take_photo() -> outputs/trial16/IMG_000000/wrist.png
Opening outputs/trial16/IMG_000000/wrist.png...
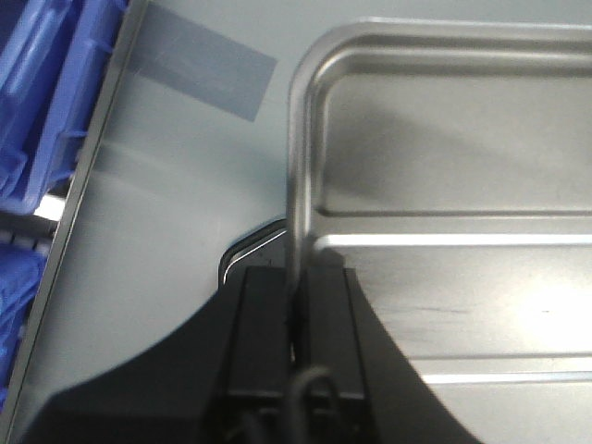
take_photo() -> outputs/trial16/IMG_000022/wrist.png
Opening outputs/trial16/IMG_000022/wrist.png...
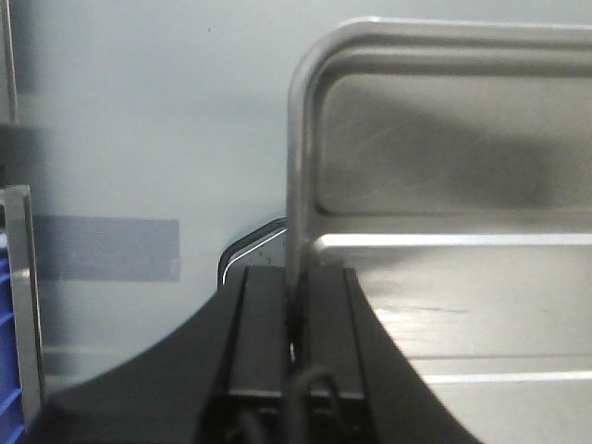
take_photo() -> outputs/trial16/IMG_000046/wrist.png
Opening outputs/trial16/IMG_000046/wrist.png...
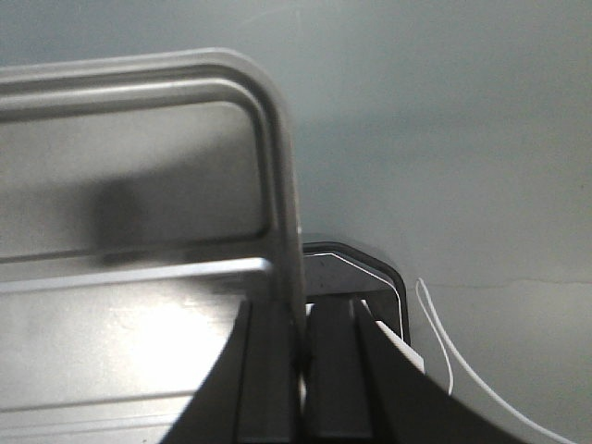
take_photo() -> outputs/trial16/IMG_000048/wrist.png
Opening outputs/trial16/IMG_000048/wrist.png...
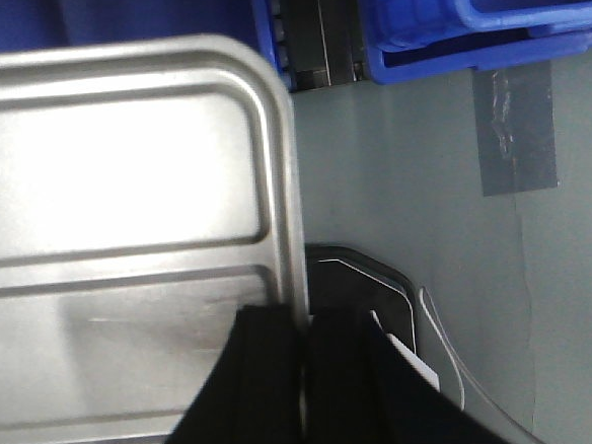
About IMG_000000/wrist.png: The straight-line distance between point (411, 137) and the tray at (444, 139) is 0.3 in.
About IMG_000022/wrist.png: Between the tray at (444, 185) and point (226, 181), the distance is 34.5 in.
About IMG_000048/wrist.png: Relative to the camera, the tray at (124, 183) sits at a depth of 4.2 in.
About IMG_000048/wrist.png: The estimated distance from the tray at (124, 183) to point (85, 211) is 0.5 in.
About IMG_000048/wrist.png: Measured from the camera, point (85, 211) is 4.4 in away.
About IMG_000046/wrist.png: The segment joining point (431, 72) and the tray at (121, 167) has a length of 35.9 in.
